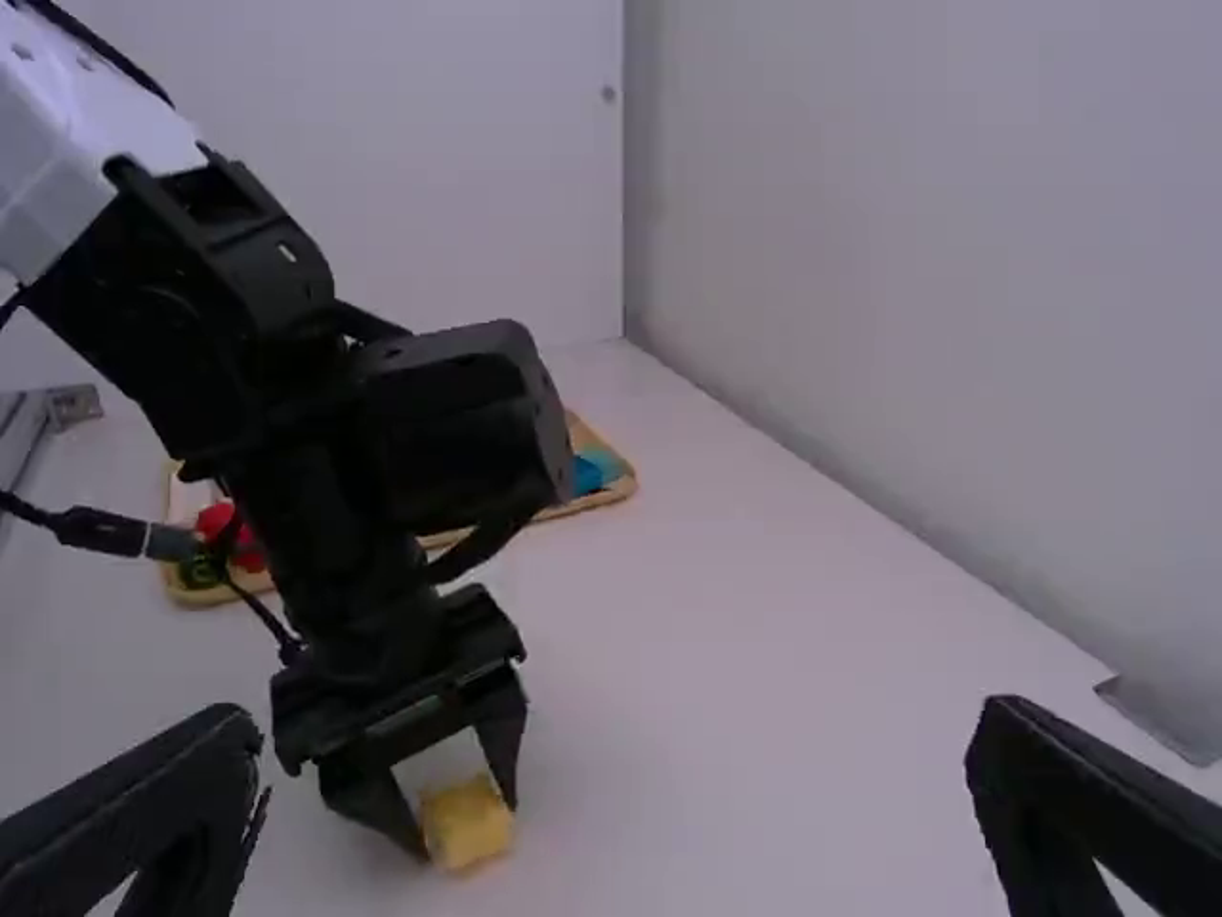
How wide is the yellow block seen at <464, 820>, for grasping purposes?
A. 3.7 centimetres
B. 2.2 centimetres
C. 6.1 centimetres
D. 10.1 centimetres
A
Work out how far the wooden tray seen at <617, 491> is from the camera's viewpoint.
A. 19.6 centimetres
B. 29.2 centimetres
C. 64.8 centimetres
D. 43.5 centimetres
C
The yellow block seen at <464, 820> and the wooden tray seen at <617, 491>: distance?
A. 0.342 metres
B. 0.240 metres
A
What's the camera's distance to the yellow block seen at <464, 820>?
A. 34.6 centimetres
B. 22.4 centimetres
A
